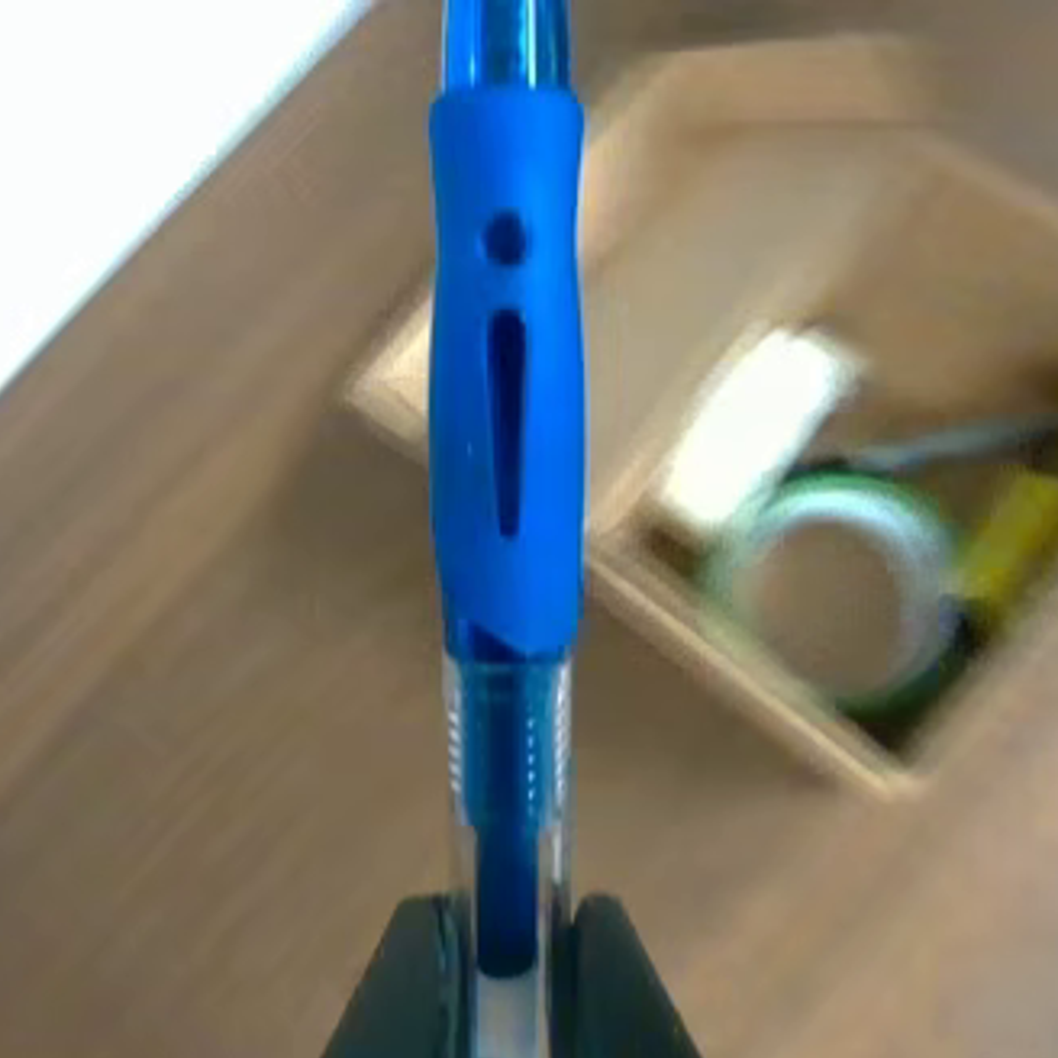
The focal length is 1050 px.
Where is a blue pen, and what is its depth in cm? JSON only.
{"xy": [508, 114], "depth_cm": 6.9}
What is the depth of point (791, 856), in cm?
42.3
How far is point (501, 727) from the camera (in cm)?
7.7
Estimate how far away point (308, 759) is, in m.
0.461
